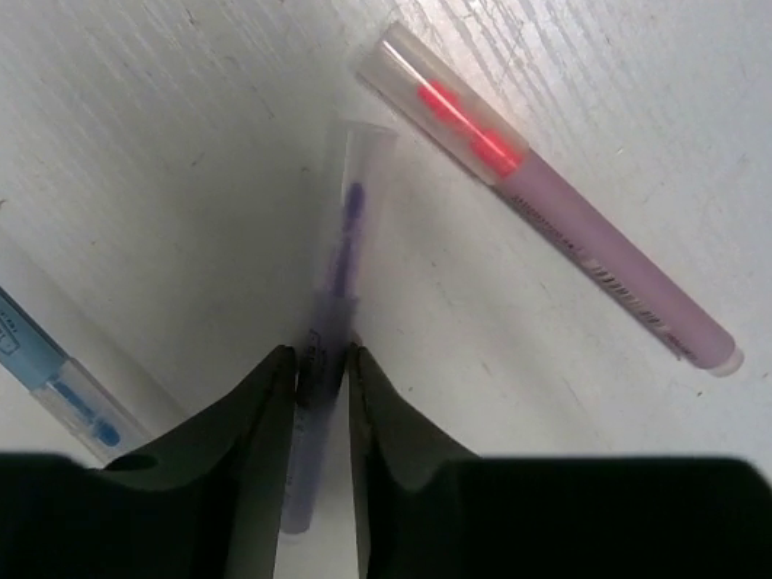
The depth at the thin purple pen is 13.7 cm.
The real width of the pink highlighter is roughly 1.3 cm.
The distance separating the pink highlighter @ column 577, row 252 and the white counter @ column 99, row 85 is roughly 11.6 cm.
